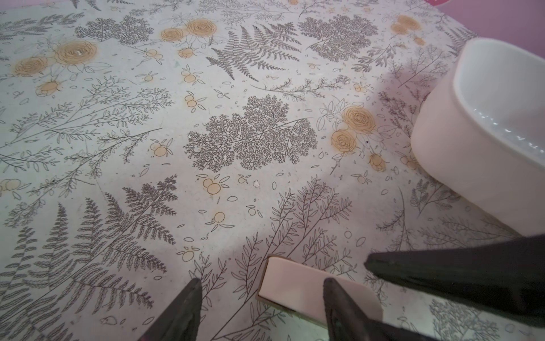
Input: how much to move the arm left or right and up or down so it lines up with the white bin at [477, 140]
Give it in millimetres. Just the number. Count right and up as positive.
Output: 164, 47
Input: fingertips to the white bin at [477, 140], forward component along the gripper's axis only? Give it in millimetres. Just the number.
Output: 78
